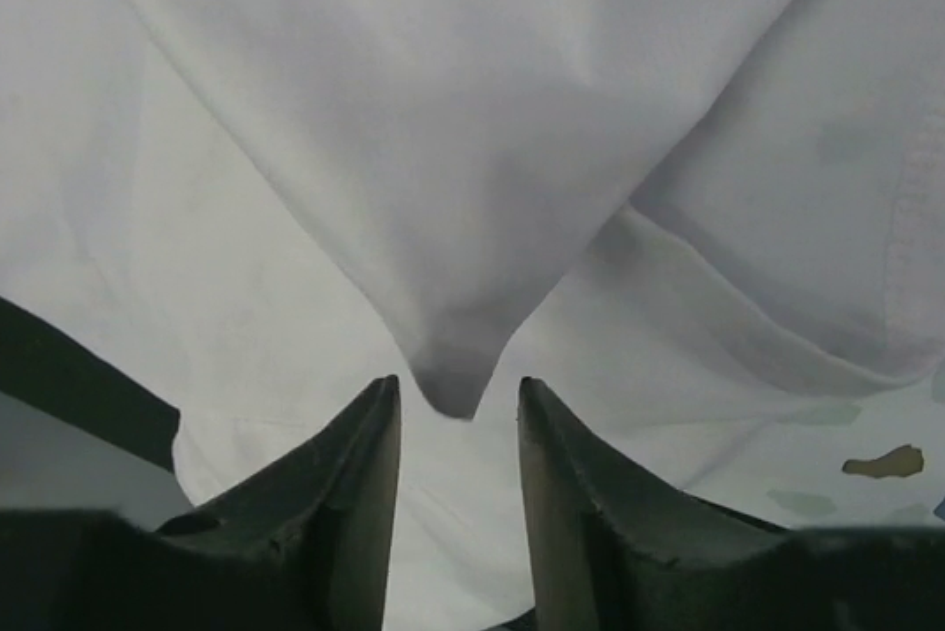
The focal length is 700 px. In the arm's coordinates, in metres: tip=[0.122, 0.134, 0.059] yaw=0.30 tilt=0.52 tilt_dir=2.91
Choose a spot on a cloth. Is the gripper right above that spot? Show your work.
Cloth: at (649, 140)
Where the gripper would land: (458, 386)
Offset right in the image ≈ 0.027 m
Offset up in the image ≈ 0.049 m
Image right, in the arm's axes = (cos(yaw), sin(yaw)) = (cos(0.30), sin(0.30)) = (0.955, 0.296)
Image up, in the arm's axes = (-sin(yaw), cos(yaw)) = (-0.296, 0.955)
Move = offset right * image right + offset up * image up = 0.027 * (0.955, 0.296) + 0.049 * (-0.296, 0.955) = (0.011, 0.055) m
Goal = tip + move = (0.122, 0.134) + (0.011, 0.055) = (0.133, 0.189) m
Length of the move = sqrt(0.011^2 + 0.055^2) = 0.056 m
Lined up (within 0.02 m)? 0.056 >= 0.02, so no
